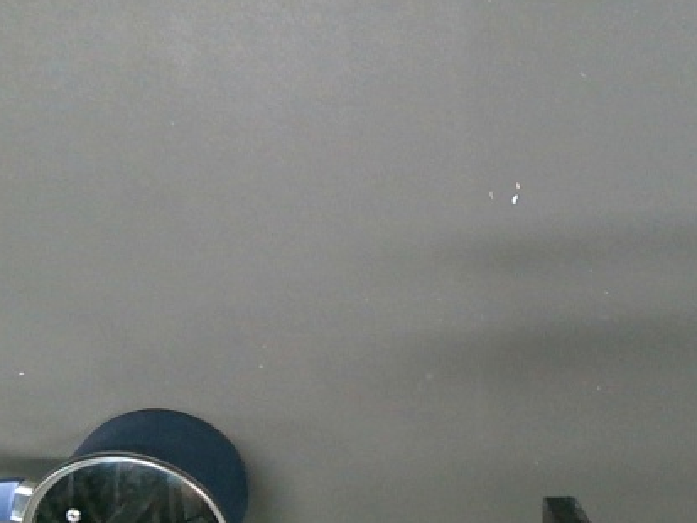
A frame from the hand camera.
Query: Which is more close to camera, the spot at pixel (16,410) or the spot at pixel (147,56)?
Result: the spot at pixel (147,56)
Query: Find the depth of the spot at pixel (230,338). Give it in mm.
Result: 565 mm
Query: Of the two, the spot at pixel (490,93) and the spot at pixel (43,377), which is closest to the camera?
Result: the spot at pixel (490,93)
